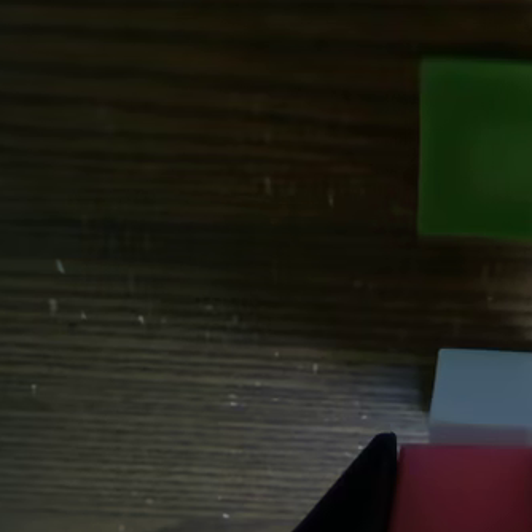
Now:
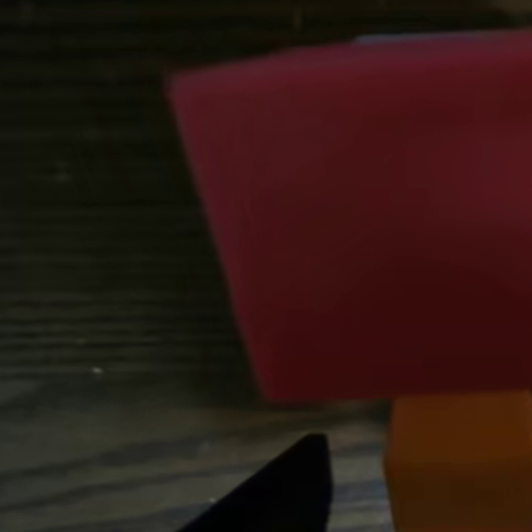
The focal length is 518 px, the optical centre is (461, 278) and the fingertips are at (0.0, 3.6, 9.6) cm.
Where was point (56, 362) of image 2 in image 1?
[197, 509]
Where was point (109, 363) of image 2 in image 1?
[235, 512]
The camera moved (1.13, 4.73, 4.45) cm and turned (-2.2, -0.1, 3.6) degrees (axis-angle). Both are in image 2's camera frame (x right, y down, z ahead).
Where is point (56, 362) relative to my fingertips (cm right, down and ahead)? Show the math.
Match in image 1: (197, 509)
Lens distortion: small
Without the rotation = (197, 509) rotated by (2.2, 0.1, -3.6) degrees = (217, 501)
Shift in x = 217 - 56 = 161 px
Pixels from centre = 217 - 461 = -244 px
Depth = (focal length * move right - pixels from centre * move ahead) / shift = (518 * 1.13 - (-244) * 4.45) / 161 = (585.34 - (-1085.8)) / 161 = 1671.14 / 161 = 10.4 cm
Right of the camera = (x - centre x) * depth / focal length = (56 - 461) * 10.4 / 518 = -8.1 cm
Down from the camera = (y - centre y) * depth / focal length = (362 - 278) * 10.4 / 518 = 1.7 cm
From the fingertips = (right, down, depth) - fingertips = (-8.1, 1.7, 10.4) - (0.0, 3.6, 9.6) = (-8.1, -1.9, 0.8) cm
Between the fingers? no
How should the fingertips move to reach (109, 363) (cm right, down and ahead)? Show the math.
Match in image 1: (235, 512)
Lens distortion: small
Without the rotation = (235, 512) rotated by (2.2, 0.1, -3.6) degrees = (254, 502)
Shift in x = 254 - 109 = 145 px
Pixels from centre = 254 - 461 = -207 px
Depth = (focal length * move right - pixels from centre * move ahead) / shift = (518 * 1.13 - (-207) * 4.45) / 145 = (585.34 - (-921.15)) / 145 = 1506.49 / 145 = 10.4 cm
Right of the camera = (x - centre x) * depth / focal length = (109 - 461) * 10.4 / 518 = -7.1 cm
Down from the camera = (y - centre y) * depth / focal length = (363 - 278) * 10.4 / 518 = 1.7 cm
From the fingertips = (right, down, depth) - fingertips = (-7.1, 1.7, 10.4) - (0.0, 3.6, 9.6) = (-7.1, -1.9, 0.8) cm
Between the fingers? no
